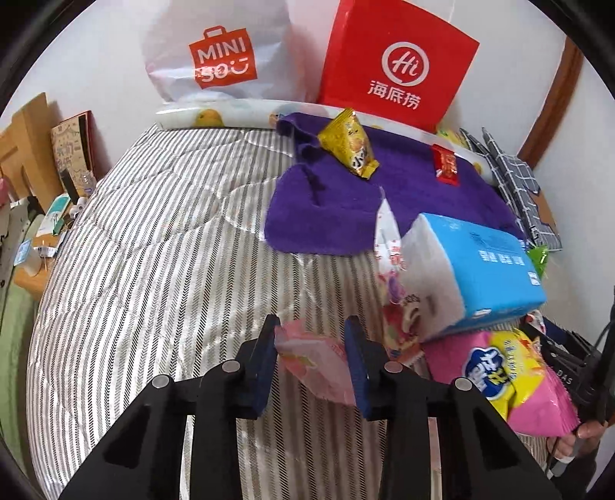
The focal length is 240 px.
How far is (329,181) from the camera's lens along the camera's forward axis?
24.6 centimetres

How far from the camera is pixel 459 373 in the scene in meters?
0.116

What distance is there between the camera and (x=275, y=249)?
7.24 inches

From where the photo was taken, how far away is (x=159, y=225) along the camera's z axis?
0.572 feet

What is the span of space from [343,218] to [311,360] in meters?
0.101

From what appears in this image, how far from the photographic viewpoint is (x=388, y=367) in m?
0.075

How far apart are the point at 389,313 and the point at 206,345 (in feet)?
0.383

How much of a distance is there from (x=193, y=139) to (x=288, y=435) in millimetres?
341

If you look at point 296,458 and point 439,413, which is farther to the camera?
point 296,458

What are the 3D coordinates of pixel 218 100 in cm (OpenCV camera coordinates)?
(-13.3, -23.0, 26.0)

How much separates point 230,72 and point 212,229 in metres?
0.244

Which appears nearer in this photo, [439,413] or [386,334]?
[439,413]

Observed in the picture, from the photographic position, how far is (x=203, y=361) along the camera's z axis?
0.124 m

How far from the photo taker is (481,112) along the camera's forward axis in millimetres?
416

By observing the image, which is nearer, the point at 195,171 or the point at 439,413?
the point at 439,413

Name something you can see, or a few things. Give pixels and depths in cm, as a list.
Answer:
- blue tissue pack [473, 273]: 13.2 cm
- pink plastic snack packet [317, 365]: 11.6 cm
- striped grey quilt [154, 269]: 15.1 cm

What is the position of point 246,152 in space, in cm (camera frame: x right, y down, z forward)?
(-8.1, -13.5, 26.2)

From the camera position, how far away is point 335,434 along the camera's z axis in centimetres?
11.3
